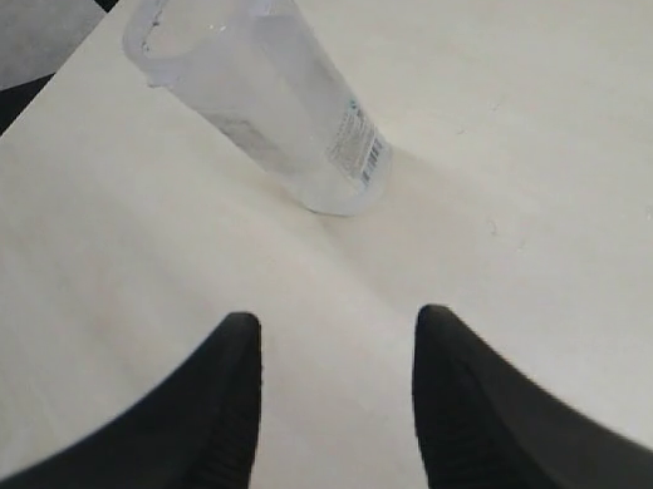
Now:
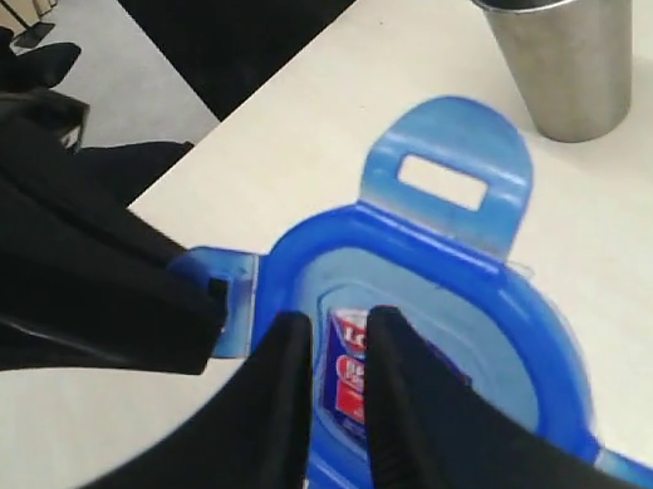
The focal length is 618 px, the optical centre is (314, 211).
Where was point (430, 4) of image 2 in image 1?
out of view
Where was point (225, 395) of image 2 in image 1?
on the gripper
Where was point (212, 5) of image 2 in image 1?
out of view
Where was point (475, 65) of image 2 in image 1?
out of view
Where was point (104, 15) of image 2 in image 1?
out of view
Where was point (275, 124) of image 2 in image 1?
out of view
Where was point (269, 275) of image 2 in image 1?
out of view
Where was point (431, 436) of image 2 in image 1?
on the gripper
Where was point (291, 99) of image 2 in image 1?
out of view
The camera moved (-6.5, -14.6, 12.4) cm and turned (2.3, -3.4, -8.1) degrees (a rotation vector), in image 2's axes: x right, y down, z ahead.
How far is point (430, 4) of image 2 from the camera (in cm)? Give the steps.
In image 1: out of view, so can't triangulate
Estimated depth ~ 56.8 cm
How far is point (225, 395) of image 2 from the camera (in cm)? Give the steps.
In image 1: it moves with the camera, so can't triangulate
Estimated depth ~ 8.3 cm
